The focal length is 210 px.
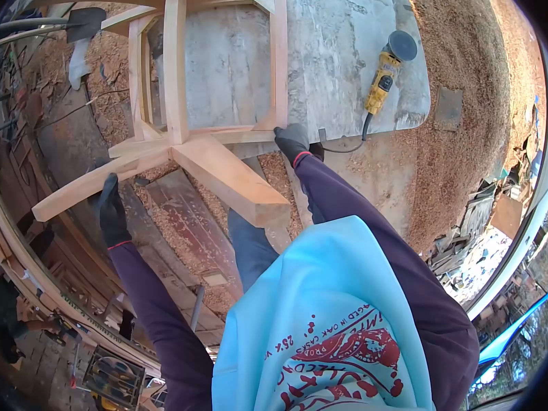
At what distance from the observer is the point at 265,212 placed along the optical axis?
0.728ft

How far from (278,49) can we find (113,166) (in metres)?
0.488

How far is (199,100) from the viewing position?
0.563 m

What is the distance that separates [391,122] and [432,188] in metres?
0.880

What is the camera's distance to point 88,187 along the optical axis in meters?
0.286

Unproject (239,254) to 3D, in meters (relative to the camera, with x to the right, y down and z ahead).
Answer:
(-0.106, 0.152, 0.636)

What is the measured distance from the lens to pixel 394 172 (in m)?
1.094

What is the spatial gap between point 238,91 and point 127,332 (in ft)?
8.608

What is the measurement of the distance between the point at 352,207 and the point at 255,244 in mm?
372

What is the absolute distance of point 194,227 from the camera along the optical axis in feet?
4.153

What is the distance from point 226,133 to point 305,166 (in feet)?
0.889

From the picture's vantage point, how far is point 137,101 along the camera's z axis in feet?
1.543

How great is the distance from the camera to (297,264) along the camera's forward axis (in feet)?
0.762

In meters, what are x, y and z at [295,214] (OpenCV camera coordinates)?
(0.129, 0.056, 1.291)

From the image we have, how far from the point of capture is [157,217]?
1.196 metres

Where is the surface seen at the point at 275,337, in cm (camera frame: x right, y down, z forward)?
(0.3, 11.8, 16.1)

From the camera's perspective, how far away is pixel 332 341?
14.0cm

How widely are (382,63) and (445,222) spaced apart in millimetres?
1631
